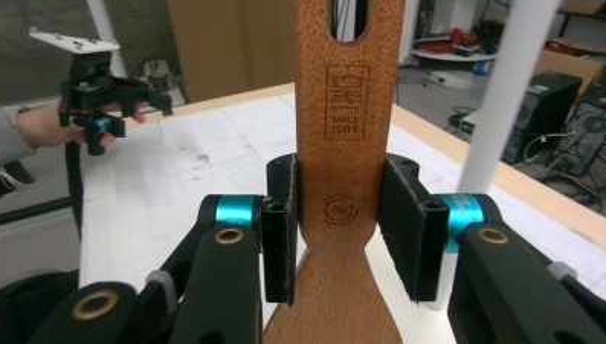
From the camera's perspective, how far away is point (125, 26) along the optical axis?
7.623 feet

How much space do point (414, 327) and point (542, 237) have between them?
0.21 m

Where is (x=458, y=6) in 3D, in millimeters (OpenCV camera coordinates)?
(1280, -1355, 2690)

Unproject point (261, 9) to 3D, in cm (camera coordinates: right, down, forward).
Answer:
(-23.3, -91.8, 187.0)

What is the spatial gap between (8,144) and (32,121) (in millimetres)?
41

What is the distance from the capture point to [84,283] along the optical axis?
338mm

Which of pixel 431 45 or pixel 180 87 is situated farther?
pixel 431 45

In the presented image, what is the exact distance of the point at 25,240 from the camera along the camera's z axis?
4.224 feet

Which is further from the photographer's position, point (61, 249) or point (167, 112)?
point (61, 249)

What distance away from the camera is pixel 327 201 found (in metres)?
0.09

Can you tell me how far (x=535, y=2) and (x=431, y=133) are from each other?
43.9 centimetres

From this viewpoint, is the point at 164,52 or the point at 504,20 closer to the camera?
the point at 164,52

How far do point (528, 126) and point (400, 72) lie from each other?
4.610 feet

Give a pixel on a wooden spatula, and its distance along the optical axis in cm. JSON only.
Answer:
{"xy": [341, 178], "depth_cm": 9.0}

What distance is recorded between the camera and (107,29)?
6.112ft

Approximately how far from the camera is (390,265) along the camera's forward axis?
33.0 cm

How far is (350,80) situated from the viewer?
0.281 feet

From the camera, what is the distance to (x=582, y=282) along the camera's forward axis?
1.050 feet
